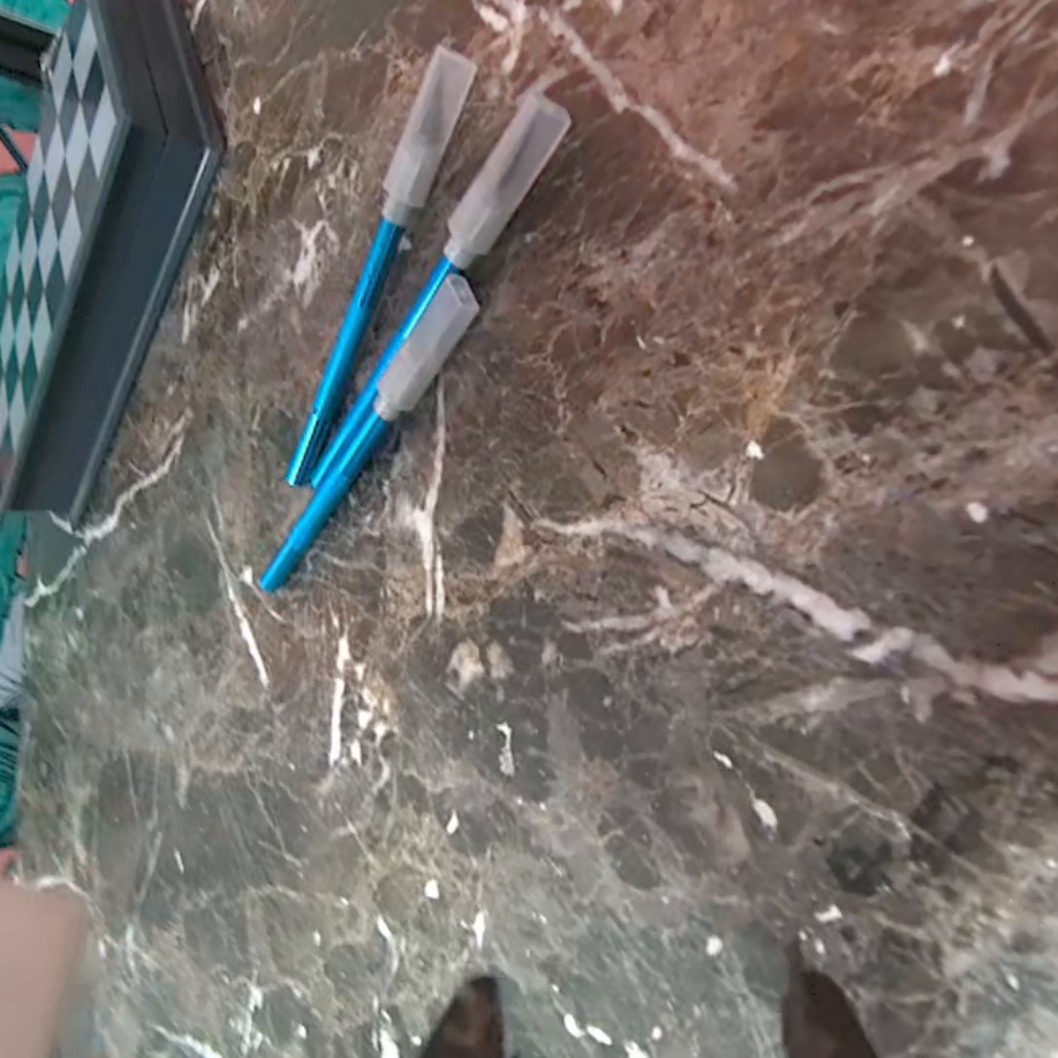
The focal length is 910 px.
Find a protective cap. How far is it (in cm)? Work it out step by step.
Location: (535, 131)
Endpoints: (452, 264), (552, 103)
Apparent size = sqrt((552 - 452)^2 + (264 - 103)^2) = 190 px
Real size: about 4.8 cm
Distance from the camera = focal length * real size / apparent size = 910 * 4.8 / 190 = 23.0 cm
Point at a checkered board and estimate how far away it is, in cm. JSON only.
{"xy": [131, 143], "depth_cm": 36.6}
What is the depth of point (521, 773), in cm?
22.5
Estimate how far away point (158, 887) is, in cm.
39.3
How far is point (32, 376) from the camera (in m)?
0.44
